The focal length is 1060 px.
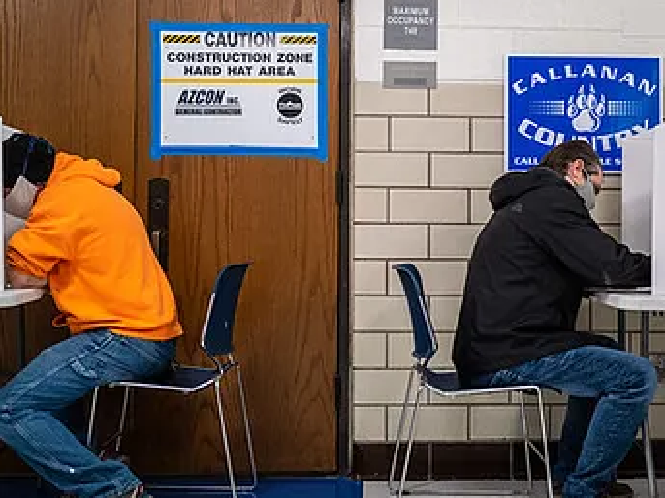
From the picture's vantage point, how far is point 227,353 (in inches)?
143

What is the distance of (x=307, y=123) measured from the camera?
157 inches

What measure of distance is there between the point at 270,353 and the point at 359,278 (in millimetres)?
436

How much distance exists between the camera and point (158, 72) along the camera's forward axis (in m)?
4.01

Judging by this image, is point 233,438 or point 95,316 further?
point 233,438

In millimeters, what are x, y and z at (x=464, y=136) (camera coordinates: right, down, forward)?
(497, -423, 3969)

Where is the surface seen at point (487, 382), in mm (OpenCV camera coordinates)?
(476, 410, 3256)

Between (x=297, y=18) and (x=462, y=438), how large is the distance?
1.69 m

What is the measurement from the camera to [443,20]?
3954 millimetres

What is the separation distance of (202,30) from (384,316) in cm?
127

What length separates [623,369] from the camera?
314cm

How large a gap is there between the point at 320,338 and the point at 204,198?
0.68 m

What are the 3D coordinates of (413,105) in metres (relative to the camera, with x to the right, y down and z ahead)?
(0.31, -0.54, 3.97)

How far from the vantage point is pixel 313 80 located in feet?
13.1

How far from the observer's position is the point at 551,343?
3195 millimetres

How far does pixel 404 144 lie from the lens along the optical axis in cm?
398

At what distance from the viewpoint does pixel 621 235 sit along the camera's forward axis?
3.95 meters

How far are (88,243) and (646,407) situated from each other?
177 cm

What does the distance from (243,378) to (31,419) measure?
0.96 metres
